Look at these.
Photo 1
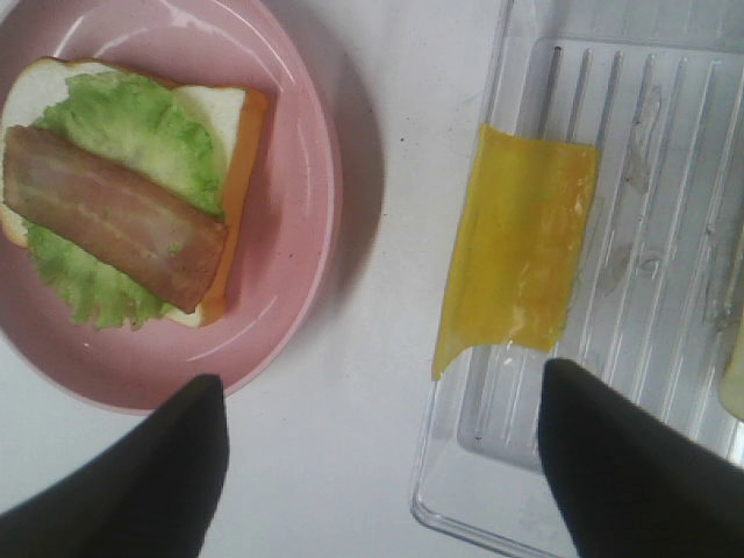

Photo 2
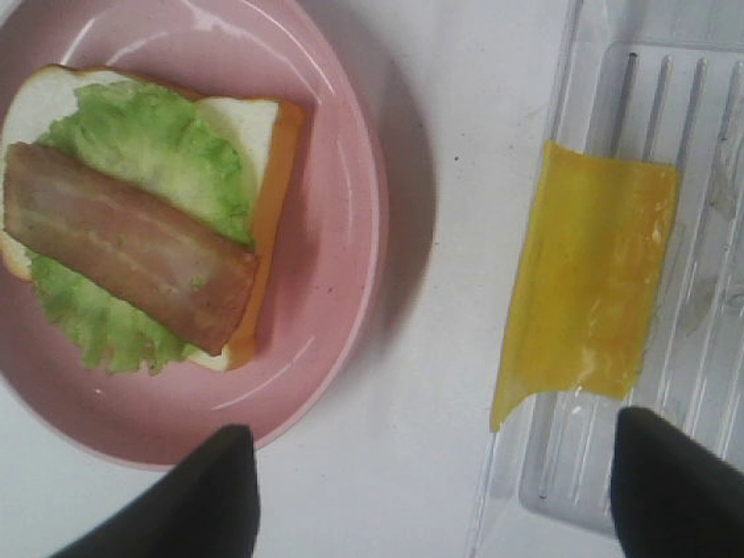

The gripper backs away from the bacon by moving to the right.
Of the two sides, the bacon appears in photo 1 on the left.
